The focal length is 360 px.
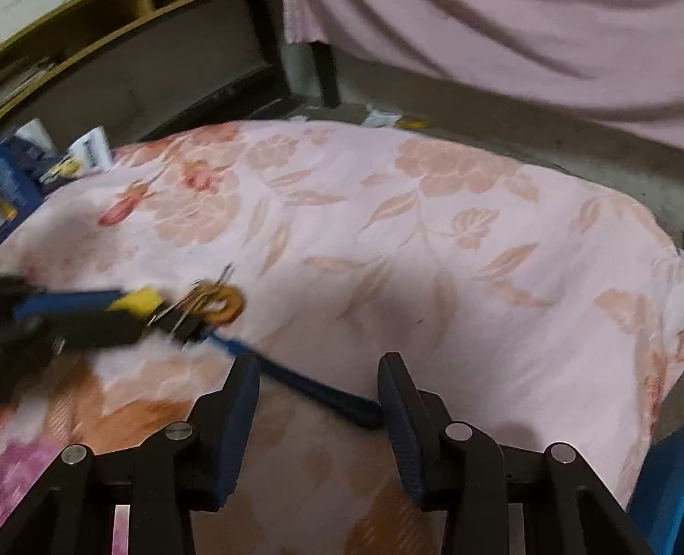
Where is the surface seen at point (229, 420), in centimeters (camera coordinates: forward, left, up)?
(8.3, 2.8, -3.6)

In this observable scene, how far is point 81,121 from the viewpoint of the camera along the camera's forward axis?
2.852 feet

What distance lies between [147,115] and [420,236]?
1.280 meters

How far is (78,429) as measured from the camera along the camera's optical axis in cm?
10.6

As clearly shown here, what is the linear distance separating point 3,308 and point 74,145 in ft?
0.688

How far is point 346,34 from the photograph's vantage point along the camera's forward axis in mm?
874

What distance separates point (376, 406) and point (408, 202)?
0.314 feet

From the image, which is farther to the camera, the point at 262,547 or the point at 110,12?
the point at 110,12

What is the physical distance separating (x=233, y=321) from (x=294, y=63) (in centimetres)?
141.4

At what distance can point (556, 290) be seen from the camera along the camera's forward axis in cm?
11.9

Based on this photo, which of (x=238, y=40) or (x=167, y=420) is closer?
(x=167, y=420)

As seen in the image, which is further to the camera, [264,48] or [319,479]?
[264,48]

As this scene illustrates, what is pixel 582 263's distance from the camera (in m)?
0.123

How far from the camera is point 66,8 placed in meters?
0.434

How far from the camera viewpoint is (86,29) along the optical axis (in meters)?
0.629

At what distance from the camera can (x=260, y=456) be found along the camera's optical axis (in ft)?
0.349

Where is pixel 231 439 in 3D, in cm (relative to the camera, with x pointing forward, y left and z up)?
(8.0, 2.7, -4.0)
